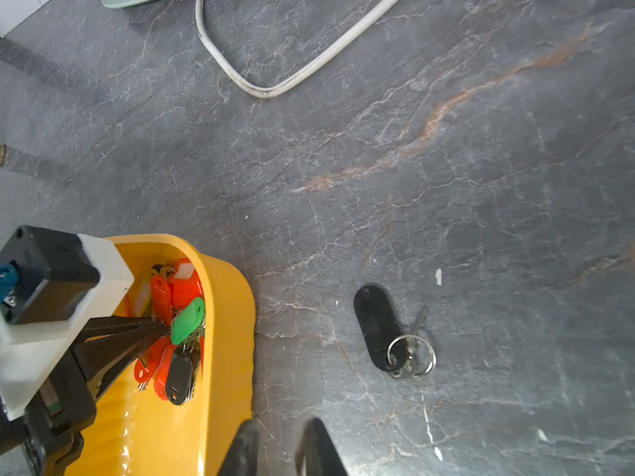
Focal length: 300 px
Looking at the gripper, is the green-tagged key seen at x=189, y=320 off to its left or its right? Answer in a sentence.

The lateral correction needed for the green-tagged key seen at x=189, y=320 is to the left.

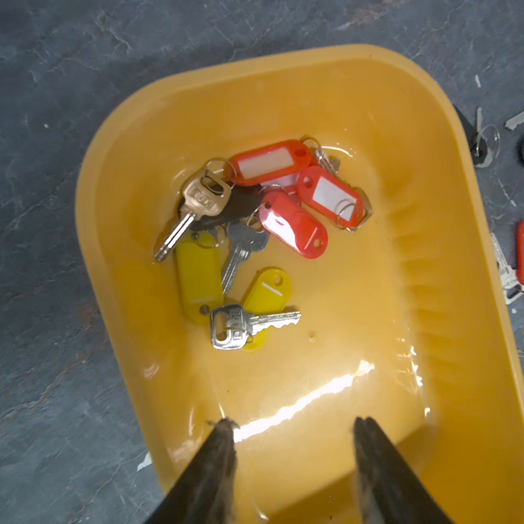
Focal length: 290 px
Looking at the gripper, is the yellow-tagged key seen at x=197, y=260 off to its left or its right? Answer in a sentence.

The lateral correction needed for the yellow-tagged key seen at x=197, y=260 is to the left.

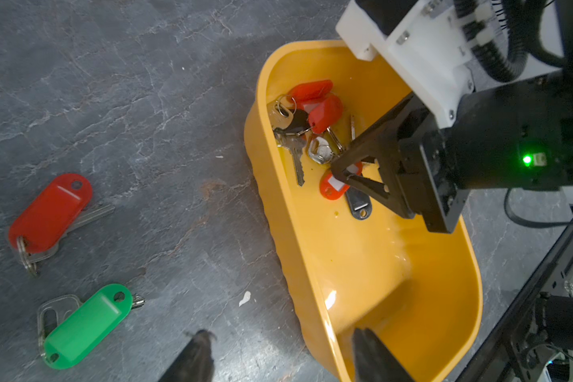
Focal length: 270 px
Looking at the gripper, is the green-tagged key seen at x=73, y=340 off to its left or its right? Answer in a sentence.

The lateral correction needed for the green-tagged key seen at x=73, y=340 is to the left.

